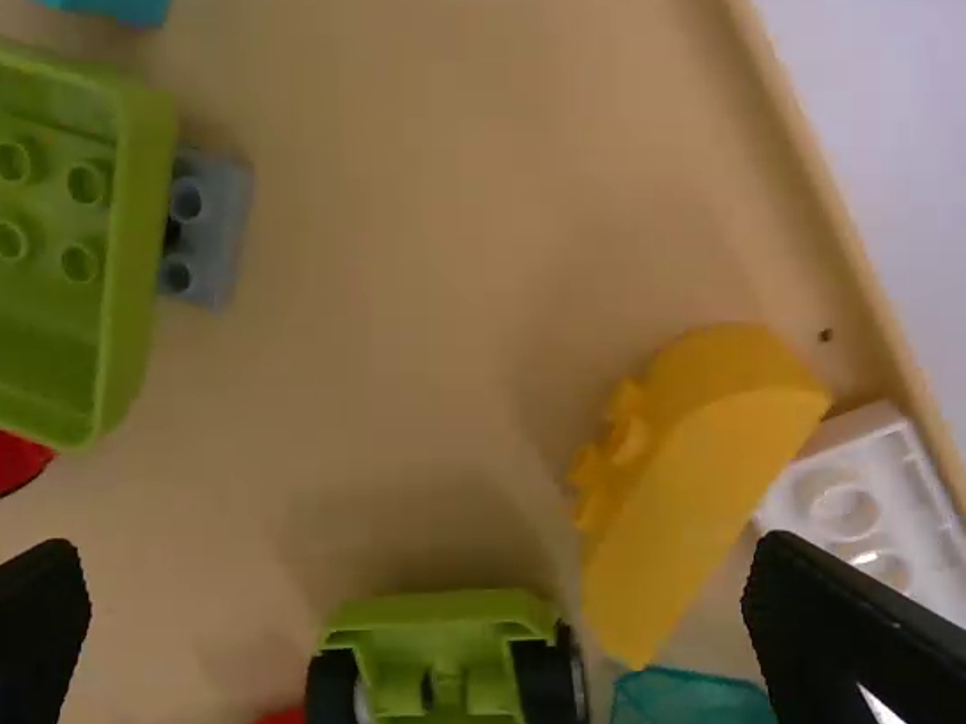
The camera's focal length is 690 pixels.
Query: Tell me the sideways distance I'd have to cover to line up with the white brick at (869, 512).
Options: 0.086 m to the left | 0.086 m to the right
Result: 0.086 m to the right
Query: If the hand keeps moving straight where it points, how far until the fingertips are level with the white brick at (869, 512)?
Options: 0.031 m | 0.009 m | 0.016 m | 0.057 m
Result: 0.031 m
